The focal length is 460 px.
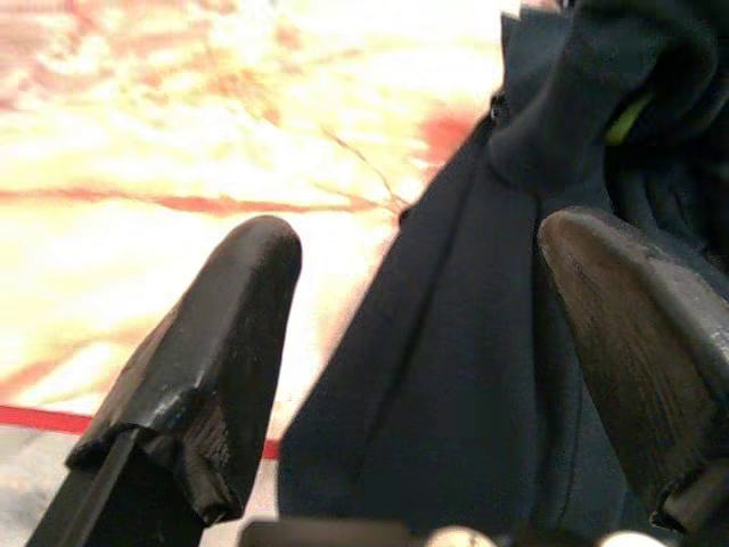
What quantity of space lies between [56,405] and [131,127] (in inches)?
8.13

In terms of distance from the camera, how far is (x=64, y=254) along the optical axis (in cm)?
21.3

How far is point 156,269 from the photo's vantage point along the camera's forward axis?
20.9cm

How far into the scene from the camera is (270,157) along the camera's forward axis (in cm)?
28.3

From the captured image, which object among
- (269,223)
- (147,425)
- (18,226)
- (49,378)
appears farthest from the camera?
(18,226)

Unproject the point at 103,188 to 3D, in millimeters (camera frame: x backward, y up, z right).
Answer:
(-251, 43, -141)

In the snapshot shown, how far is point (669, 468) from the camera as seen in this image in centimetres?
6.1

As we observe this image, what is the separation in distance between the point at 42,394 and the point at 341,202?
0.522 feet

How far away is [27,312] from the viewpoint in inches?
7.39

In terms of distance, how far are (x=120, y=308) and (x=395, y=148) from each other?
19.0cm

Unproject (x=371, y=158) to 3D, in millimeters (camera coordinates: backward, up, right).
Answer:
(-289, 69, 7)

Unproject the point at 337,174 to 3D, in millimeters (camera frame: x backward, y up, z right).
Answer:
(-274, 55, -14)

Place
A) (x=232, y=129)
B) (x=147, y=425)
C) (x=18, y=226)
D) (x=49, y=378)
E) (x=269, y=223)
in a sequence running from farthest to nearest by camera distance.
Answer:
(x=232, y=129) → (x=18, y=226) → (x=49, y=378) → (x=269, y=223) → (x=147, y=425)

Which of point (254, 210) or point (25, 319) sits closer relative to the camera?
point (25, 319)

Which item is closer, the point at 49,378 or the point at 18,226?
the point at 49,378

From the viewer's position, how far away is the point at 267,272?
0.075 m

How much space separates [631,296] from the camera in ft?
0.225

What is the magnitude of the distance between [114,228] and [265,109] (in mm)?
150

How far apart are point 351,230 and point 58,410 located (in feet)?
0.471

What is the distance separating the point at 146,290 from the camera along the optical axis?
0.657ft

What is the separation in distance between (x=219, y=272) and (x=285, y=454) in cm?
9.8

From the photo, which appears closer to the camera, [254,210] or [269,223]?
[269,223]

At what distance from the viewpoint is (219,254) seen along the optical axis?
7.9cm
